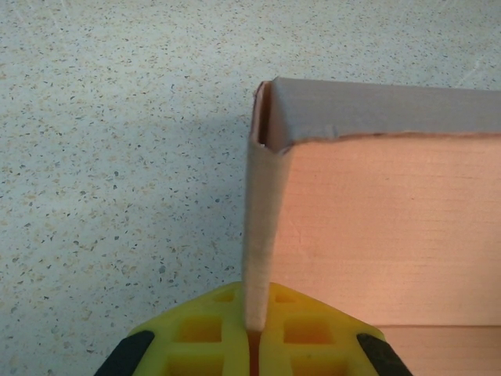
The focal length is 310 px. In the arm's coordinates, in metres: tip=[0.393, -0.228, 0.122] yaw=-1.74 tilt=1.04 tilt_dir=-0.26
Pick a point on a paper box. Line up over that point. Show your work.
Paper box: pixel (376, 236)
Spot straight below the gripper: (254, 299)
Gap right in the image: about 0.041 m
Gap up in the image: about 0.021 m
Image right, in the arm's axes = (cos(yaw), sin(yaw)) = (cos(-1.74), sin(-1.74)) = (-0.168, -0.986)
Image up, in the arm's axes = (-sin(yaw), cos(yaw)) = (0.986, -0.168)
Move = gap right * image right + gap up * image up = 0.041 * (-0.168, -0.986) + 0.021 * (0.986, -0.168) = (0.014, -0.044) m
Target = tip + move = (0.393, -0.228) + (0.014, -0.044) = (0.407, -0.272) m
Distance to move = sqrt(0.014^2 + (-0.044)^2) = 0.046 m
Lined up to begin with (within 0.02 m)? 0.046 >= 0.02, so no
